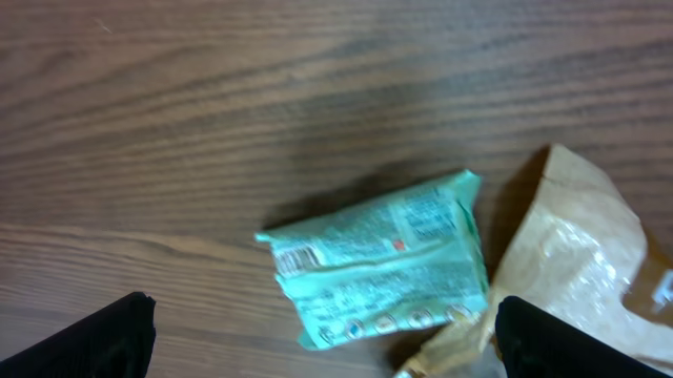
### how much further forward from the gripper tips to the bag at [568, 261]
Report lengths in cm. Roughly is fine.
About 4 centimetres

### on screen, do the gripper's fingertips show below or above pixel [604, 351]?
Above

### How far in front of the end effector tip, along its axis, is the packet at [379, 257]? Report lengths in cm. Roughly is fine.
About 8 centimetres

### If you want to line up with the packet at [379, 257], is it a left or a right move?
Right

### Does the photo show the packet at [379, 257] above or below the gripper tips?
Above

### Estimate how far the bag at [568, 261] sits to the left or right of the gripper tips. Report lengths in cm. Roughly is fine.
Right 10 centimetres

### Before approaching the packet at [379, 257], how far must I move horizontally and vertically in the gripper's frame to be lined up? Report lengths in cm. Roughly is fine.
Right 2 centimetres / down 4 centimetres

